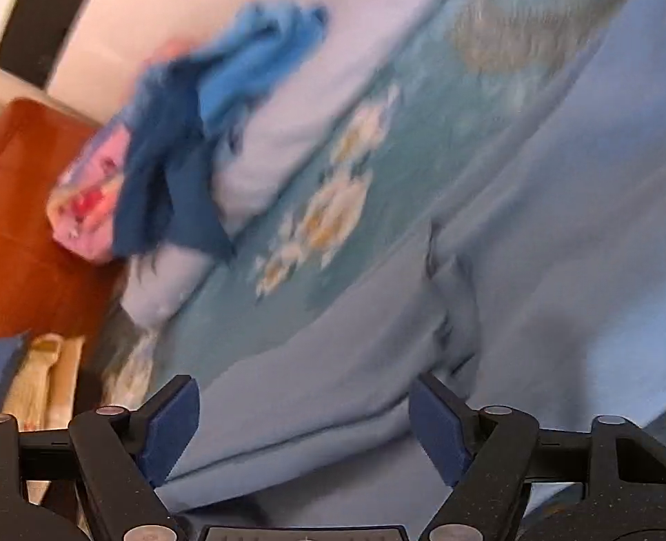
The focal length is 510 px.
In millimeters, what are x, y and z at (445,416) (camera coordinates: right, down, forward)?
(24, 30, 103)

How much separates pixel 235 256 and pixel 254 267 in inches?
2.74

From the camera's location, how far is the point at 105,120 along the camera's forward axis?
1808 mm

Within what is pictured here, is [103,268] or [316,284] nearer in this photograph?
[316,284]

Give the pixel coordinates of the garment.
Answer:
(587,211)

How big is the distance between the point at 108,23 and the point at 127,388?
1.460 meters

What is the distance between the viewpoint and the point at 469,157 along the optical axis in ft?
0.925

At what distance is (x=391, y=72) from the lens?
425 mm

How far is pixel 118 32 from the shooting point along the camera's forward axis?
1.611 meters

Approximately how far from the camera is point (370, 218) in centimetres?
35.2

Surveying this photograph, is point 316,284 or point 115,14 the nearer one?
point 316,284

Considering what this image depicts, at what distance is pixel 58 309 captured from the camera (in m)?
1.096

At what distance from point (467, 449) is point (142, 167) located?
1.797 feet

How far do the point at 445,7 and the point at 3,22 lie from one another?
1.914 m

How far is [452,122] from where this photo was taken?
0.313 meters

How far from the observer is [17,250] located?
1.116m

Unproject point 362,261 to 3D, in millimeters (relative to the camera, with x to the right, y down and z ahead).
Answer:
(20, -6, 337)

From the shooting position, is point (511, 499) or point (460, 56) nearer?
point (511, 499)
